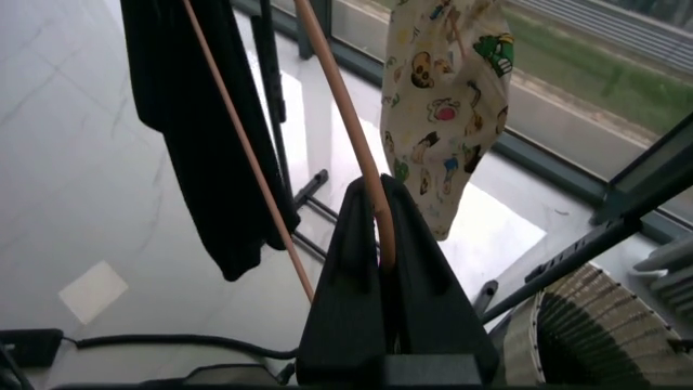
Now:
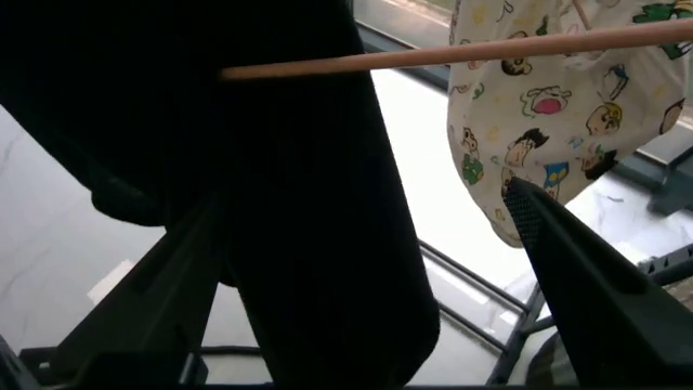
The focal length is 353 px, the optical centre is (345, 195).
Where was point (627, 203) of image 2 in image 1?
[571, 216]
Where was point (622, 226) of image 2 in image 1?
[565, 237]
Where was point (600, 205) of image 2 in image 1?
[547, 217]
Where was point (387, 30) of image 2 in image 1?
[361, 48]
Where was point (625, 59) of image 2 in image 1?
[474, 75]
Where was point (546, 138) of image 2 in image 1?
[438, 139]
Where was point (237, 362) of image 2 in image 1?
[195, 351]
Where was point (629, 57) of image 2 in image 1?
[476, 75]
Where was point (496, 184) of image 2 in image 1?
[416, 182]
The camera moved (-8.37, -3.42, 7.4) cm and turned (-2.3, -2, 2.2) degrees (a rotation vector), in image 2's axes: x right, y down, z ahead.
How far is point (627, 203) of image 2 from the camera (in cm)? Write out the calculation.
In image 1: (571, 216)
Lens distortion: small
Corrected for the turn = (571, 216) rotated by (2.3, 2, -2.2) degrees = (589, 193)
Disparity in x = 589 - 627 = -38 px
Pixels from centre = 589 - 345 = 244 px
Depth = (focal length · move right - pixels from centre · move ahead) / disparity = (353 · (-8.37) - 244 · 7.4) / (-38) = (-2954.61 - 1805.6) / (-38) = -4760.21 / (-38) = 125.3 cm
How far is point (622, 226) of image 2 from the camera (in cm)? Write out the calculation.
In image 1: (565, 237)
Lens distortion: small
Corrected for the turn = (565, 237) rotated by (2.3, 2, -2.2) degrees = (583, 215)
Disparity in x = 583 - 622 = -39 px
Pixels from centre = 583 - 345 = 238 px
Depth = (focal length · move right - pixels from centre · move ahead) / disparity = (353 · (-8.37) - 238 · 7.4) / (-39) = (-2954.61 - 1761.2) / (-39) = -4715.81 / (-39) = 120.9 cm
